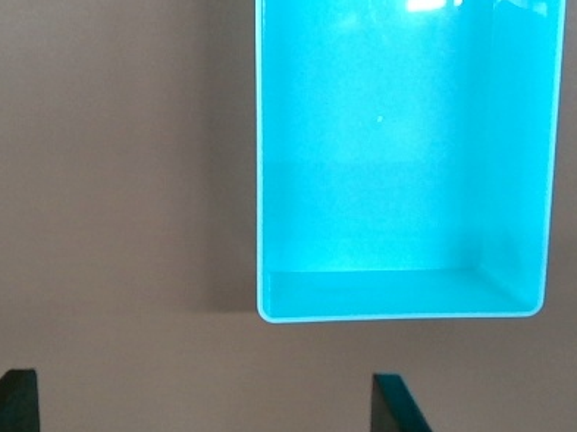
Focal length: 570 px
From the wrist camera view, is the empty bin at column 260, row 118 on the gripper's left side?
No.
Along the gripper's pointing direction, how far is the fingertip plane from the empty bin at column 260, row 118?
12.6 in.
